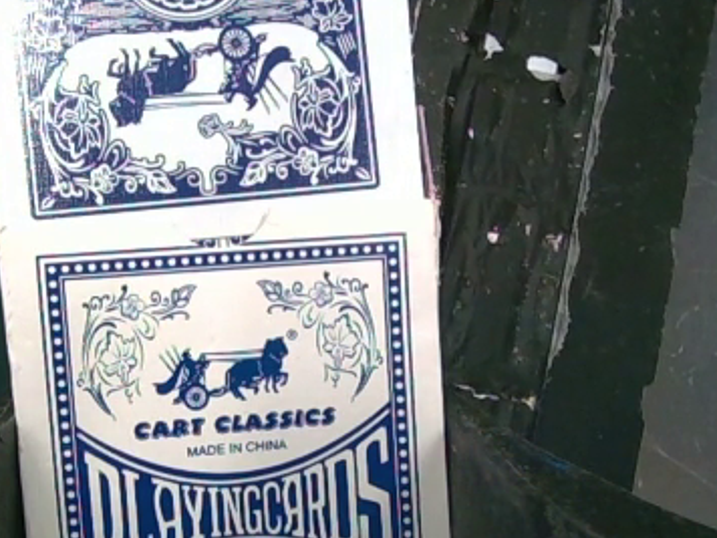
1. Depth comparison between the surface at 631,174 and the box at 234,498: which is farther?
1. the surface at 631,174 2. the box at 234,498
1
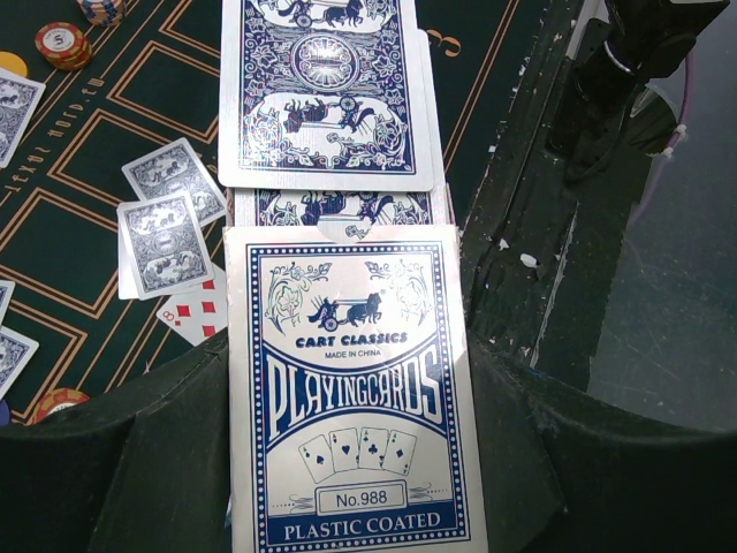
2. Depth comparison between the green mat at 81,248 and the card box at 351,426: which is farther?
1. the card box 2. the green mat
2
